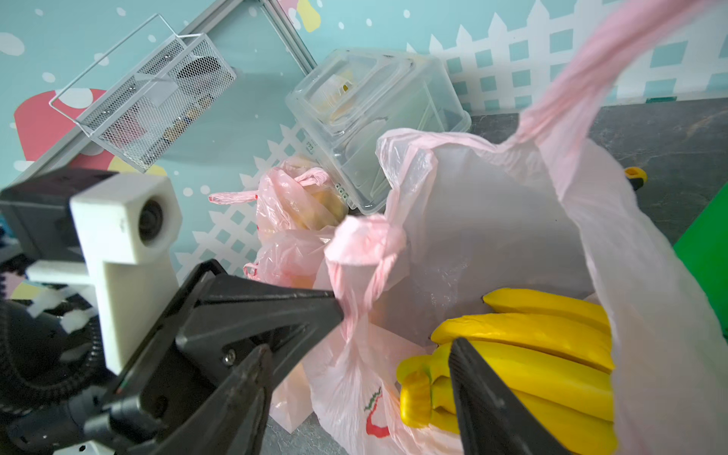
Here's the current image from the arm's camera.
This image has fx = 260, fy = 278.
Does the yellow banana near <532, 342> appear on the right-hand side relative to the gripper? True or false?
true
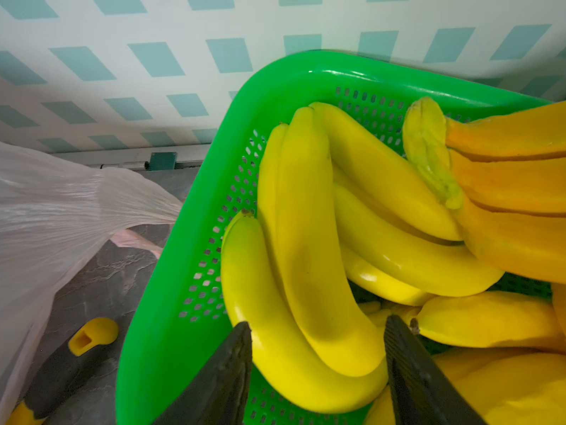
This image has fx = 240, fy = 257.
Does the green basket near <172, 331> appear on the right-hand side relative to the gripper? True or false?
false
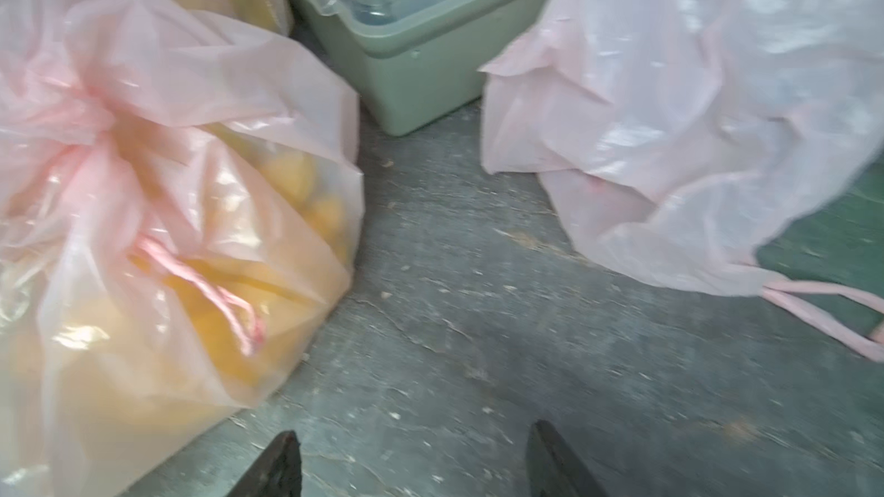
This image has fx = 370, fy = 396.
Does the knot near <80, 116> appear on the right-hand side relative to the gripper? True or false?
false
